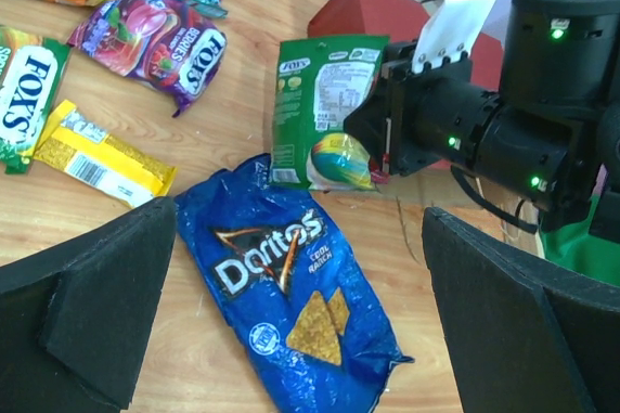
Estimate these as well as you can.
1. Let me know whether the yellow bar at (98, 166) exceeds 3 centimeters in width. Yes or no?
Yes.
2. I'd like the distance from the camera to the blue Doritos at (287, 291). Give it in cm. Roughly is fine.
It's roughly 43 centimeters from the lens.
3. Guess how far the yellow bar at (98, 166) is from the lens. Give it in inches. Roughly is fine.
It's roughly 15 inches from the lens.
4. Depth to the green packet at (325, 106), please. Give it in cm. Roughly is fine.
About 42 centimeters.
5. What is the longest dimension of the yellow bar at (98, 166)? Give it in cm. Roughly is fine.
Somewhere around 12 centimeters.
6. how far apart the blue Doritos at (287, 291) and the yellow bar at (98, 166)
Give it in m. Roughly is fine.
Just about 0.22 meters.
